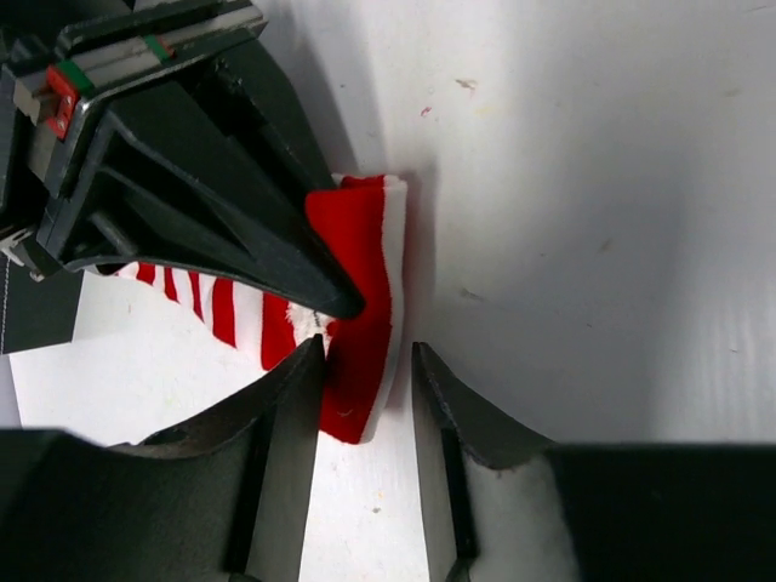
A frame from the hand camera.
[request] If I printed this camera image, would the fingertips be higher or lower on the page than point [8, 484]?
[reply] higher
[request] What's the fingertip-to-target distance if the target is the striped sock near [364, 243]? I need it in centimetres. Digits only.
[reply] 3.5
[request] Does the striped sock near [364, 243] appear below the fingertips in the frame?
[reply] no
